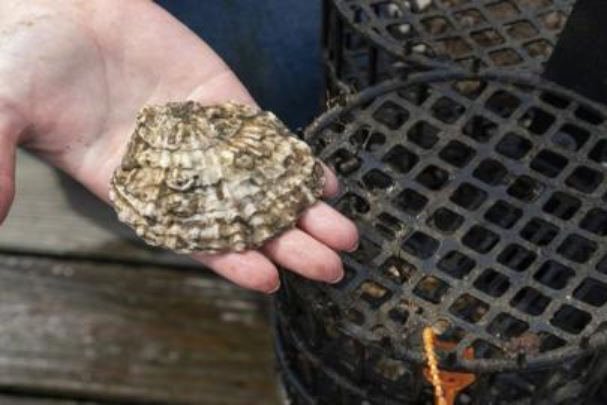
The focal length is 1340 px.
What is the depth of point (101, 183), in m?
0.60
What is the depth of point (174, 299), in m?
0.76
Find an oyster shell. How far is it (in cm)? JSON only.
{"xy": [213, 177], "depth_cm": 55.5}
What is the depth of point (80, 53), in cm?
59.6
